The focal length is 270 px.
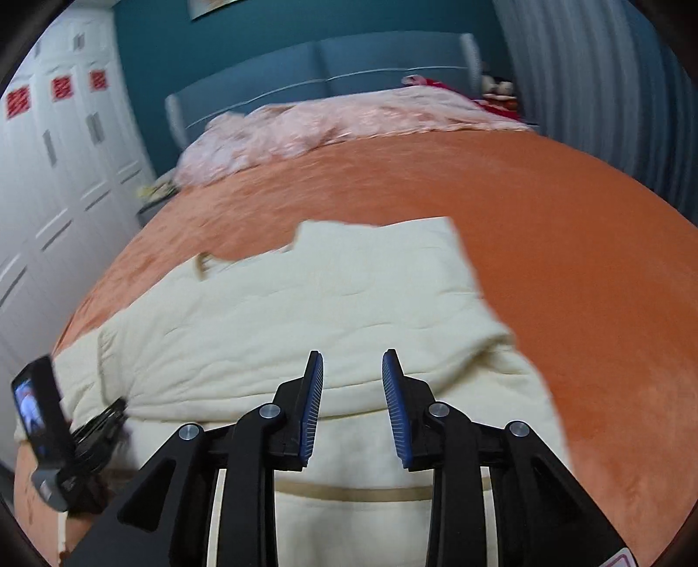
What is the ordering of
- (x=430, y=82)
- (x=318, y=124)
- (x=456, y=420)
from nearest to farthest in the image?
(x=456, y=420) → (x=318, y=124) → (x=430, y=82)

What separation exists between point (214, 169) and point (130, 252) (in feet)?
1.850

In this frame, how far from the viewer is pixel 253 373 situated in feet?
0.662

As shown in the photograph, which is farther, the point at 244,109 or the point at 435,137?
the point at 244,109

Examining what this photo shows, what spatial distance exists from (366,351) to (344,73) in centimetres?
160.1

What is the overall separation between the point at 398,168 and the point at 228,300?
1.675 ft

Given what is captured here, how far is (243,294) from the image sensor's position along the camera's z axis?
291 millimetres

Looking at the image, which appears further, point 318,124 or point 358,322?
point 318,124

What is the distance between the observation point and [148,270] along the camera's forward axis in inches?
19.17

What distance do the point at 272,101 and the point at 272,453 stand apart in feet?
5.367

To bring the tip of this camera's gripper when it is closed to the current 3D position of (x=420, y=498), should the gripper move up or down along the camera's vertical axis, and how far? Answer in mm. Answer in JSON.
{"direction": "down", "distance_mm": 74}

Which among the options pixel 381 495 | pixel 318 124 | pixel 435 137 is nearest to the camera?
pixel 381 495

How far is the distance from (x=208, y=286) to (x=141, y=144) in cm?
202.0

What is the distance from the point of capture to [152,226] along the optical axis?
0.779m

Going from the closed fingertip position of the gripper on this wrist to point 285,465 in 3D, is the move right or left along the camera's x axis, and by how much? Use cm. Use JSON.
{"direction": "left", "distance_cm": 1.9}

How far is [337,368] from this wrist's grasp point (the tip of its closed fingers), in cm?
6.2

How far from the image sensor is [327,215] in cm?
46.0

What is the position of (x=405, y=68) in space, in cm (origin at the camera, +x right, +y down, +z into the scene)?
(31.9, -128.6, 112.2)

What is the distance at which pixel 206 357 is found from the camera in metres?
0.226

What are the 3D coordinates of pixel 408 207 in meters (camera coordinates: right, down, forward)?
(0.096, -0.141, 0.425)

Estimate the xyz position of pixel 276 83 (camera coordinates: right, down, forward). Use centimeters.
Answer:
(-41.6, -118.5, 114.3)

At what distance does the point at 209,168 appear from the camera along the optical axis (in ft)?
3.293

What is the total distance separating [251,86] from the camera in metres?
1.134

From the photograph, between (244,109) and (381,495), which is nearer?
(381,495)

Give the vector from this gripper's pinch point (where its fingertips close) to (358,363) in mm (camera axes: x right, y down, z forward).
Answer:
(5, 13, 58)

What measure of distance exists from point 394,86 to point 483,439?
1.642m

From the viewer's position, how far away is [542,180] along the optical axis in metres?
0.453
